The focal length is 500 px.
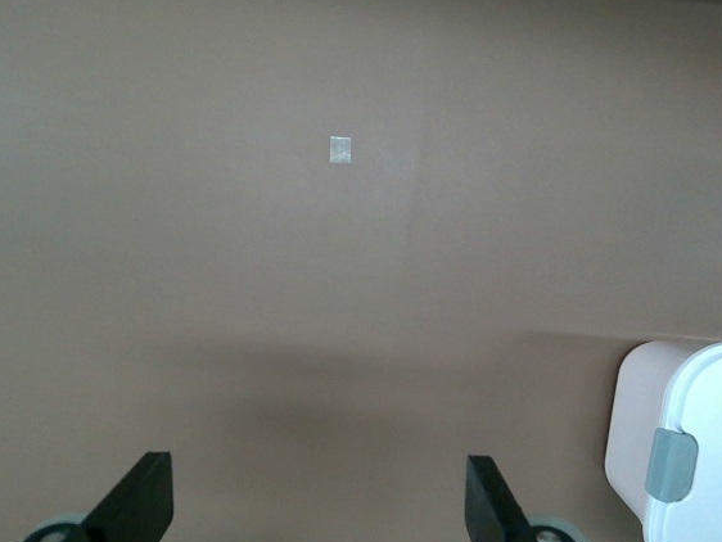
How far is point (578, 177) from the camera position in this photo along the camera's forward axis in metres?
0.58

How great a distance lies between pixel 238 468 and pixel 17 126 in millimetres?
472

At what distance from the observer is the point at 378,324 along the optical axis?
58.6 centimetres

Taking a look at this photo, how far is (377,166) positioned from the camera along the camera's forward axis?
56.9 cm

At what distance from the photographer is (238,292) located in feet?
1.90

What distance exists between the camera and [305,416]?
0.59 metres

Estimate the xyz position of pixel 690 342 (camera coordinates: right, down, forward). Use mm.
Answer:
(395, 86, 598)

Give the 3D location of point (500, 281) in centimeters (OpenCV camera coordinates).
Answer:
(16.3, 1.3, 58.6)

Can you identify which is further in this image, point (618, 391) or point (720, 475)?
point (618, 391)

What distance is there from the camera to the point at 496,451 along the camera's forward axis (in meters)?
0.60

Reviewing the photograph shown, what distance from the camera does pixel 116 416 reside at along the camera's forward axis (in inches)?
23.11

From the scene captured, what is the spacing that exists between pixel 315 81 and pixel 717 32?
0.46 meters

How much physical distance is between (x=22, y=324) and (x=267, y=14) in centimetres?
45.7

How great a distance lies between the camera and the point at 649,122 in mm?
574

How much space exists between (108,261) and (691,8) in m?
0.72

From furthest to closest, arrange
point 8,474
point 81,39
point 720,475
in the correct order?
point 8,474 > point 81,39 > point 720,475

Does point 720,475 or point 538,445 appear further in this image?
point 538,445

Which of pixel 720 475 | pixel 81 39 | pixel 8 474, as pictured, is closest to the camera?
pixel 720 475

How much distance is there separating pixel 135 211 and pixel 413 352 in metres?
0.36

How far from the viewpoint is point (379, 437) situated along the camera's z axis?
1.963 ft

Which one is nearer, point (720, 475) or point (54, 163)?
point (720, 475)

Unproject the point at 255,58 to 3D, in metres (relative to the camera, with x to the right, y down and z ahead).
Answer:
(-0.119, -0.237, 0.555)

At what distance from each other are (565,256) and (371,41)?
331mm
